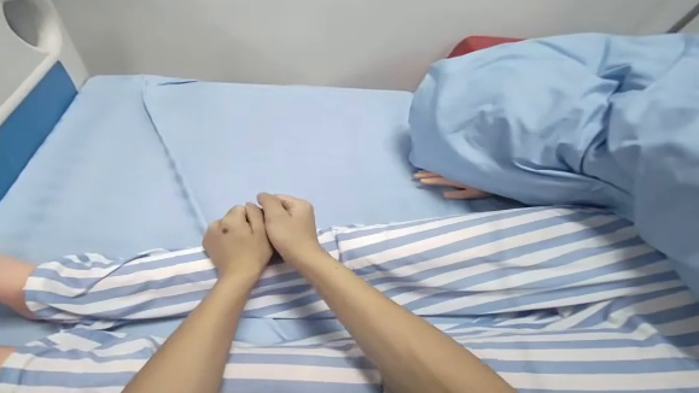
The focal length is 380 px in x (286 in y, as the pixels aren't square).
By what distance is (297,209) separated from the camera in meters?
0.396

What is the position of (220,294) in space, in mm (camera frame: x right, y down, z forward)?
(-118, 117, 317)

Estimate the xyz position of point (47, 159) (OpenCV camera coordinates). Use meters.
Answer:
(-0.508, -0.085, 0.558)

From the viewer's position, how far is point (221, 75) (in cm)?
118.0

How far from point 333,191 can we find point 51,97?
562mm

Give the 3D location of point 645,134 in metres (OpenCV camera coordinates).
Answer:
(0.292, -0.080, 0.456)

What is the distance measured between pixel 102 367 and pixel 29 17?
28.09 inches

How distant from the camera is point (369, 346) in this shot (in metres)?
0.315

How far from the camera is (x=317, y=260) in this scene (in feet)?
1.180

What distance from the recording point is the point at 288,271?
42.6 centimetres

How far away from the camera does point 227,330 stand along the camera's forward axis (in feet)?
0.978

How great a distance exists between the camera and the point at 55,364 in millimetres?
286

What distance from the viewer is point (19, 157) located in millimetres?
520

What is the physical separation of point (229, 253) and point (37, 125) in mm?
520

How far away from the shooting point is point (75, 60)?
71.6cm

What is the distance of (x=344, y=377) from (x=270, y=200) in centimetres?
24.0
